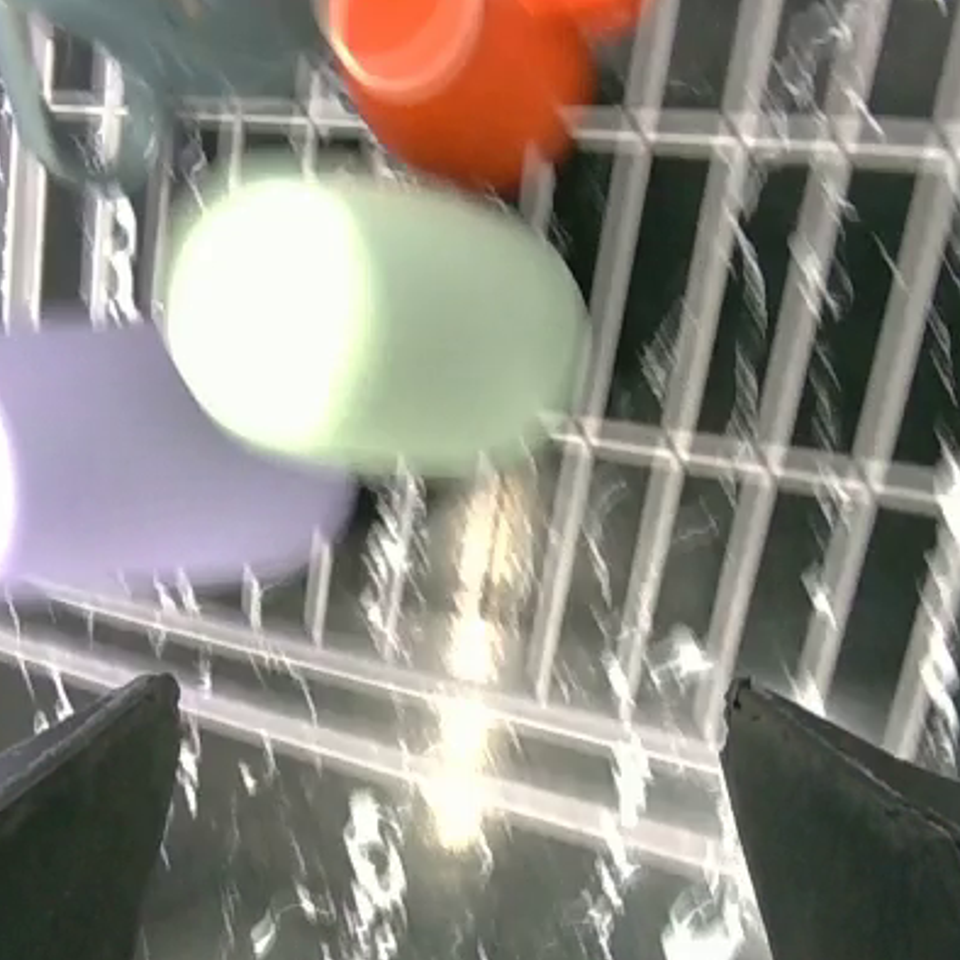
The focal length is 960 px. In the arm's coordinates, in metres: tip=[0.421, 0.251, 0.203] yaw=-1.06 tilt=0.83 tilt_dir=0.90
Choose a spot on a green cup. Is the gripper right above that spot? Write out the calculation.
Green cup: at (361, 322)
Where the gripper would land: (662, 576)
Offset right in the picture: about -0.031 m
Offset up in the picture: about 0.065 m
Picture right, in the arm's axes = (cos(yaw), sin(yaw)) = (cos(-1.06), sin(-1.06)) = (0.489, -0.872)
Picture up, in the arm's axes = (-sin(yaw), cos(yaw)) = (0.872, 0.489)
Move = offset right * picture right + offset up * picture up = -0.031 * (0.489, -0.872) + 0.065 * (0.872, 0.489) = (0.042, 0.059) m
Goal = tip + move = (0.421, 0.251) + (0.042, 0.059) = (0.463, 0.310) m
Length of the move = sqrt(0.042^2 + 0.059^2) = 0.072 m
Lined up (within 0.02 m)? 0.072 >= 0.02, so no
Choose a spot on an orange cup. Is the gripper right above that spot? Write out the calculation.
Orange cup: at (464, 79)
Where the gripper would land: (662, 576)
Offset right in the picture: about -0.031 m
Offset up in the picture: about 0.130 m
Picture right, in the arm's axes = (cos(yaw), sin(yaw)) = (cos(-1.06), sin(-1.06)) = (0.489, -0.872)
Picture up, in the arm's axes = (-sin(yaw), cos(yaw)) = (0.872, 0.489)
Move = offset right * picture right + offset up * picture up = -0.031 * (0.489, -0.872) + 0.130 * (0.872, 0.489) = (0.098, 0.091) m
Goal = tip + move = (0.421, 0.251) + (0.098, 0.091) = (0.519, 0.342) m
Length of the move = sqrt(0.098^2 + 0.091^2) = 0.134 m
Lined up (within 0.02 m)? 0.134 >= 0.02, so no
